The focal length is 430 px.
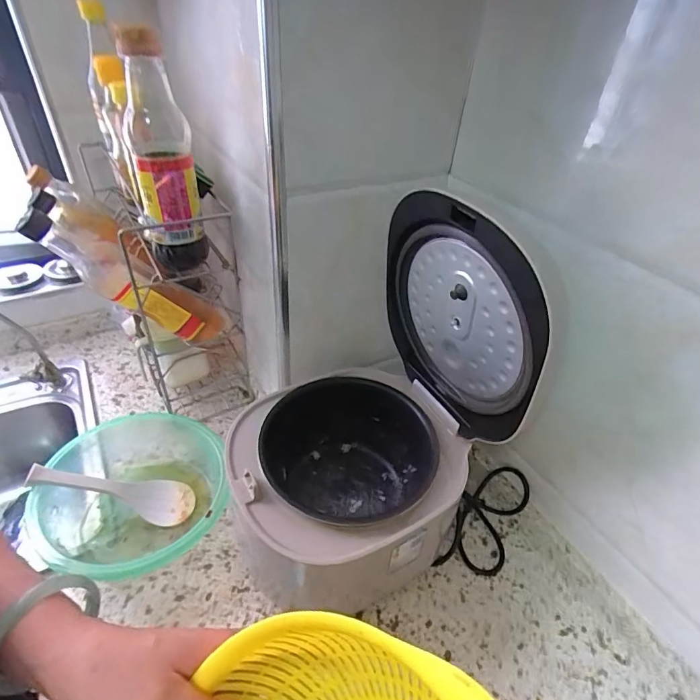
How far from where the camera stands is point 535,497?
573 millimetres

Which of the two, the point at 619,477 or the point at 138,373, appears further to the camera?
the point at 138,373

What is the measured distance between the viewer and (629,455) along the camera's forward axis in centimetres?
43.8

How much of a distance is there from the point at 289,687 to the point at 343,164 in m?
0.470

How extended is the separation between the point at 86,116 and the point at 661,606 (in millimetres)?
970

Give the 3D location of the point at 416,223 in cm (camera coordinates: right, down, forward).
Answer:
(6.9, -13.2, 44.8)

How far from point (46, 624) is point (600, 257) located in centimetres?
50.3

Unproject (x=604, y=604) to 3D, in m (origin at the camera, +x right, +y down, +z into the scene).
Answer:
(0.302, 0.302, 0.509)

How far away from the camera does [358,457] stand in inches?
23.68

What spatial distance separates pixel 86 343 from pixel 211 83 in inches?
22.69

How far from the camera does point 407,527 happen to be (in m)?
0.429

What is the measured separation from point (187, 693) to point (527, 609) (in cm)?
43.9

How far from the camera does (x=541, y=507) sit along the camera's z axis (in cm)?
56.9

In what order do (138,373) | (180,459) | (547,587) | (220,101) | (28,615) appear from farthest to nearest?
1. (138,373)
2. (180,459)
3. (547,587)
4. (220,101)
5. (28,615)

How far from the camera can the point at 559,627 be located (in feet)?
1.670

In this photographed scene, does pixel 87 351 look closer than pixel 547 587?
No

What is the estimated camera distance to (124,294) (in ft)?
1.714

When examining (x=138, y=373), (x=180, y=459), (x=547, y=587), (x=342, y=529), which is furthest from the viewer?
(x=138, y=373)

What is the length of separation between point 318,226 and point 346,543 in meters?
0.342

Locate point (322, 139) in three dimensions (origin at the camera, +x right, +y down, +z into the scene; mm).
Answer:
(-29, -220, 449)

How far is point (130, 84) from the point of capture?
1.350ft

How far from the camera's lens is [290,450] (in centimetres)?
61.0

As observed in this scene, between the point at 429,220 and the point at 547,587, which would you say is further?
the point at 547,587
